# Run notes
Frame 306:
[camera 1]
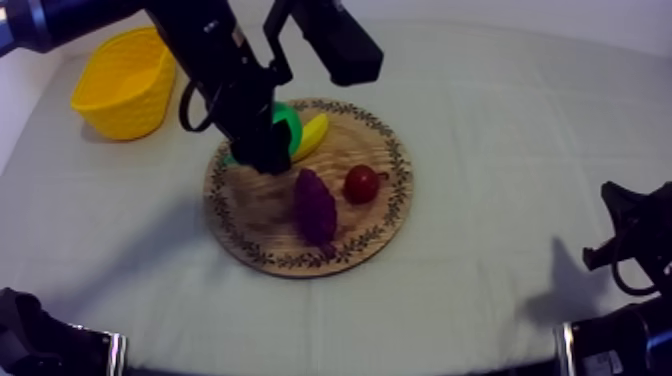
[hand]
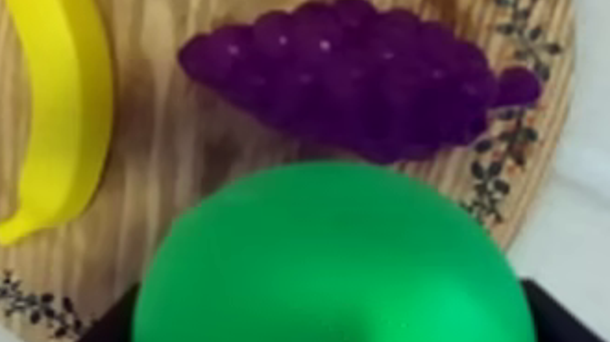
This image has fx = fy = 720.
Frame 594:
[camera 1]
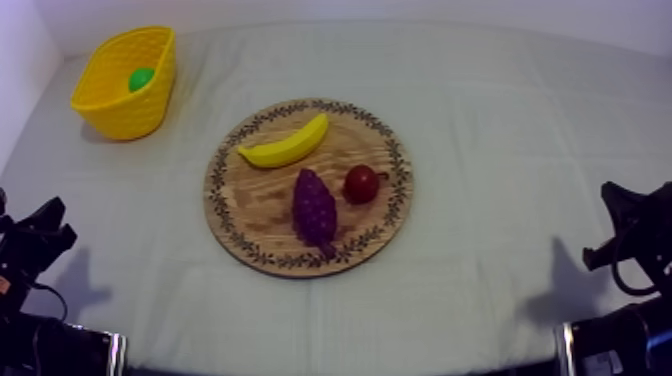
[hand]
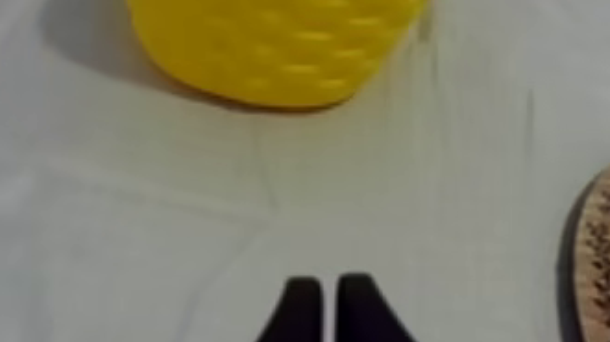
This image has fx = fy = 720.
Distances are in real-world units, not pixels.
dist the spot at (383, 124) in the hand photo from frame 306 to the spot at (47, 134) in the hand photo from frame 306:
0.138 metres.
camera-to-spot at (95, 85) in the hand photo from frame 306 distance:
0.283 metres.
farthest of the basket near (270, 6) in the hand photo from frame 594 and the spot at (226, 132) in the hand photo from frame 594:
The spot at (226, 132) in the hand photo from frame 594.
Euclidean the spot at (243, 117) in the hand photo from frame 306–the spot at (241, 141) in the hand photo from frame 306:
0.011 metres.
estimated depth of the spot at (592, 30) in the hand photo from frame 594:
0.583 metres.
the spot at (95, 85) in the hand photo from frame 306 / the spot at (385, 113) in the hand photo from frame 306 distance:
0.119 metres.
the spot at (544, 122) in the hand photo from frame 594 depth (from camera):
0.474 metres.
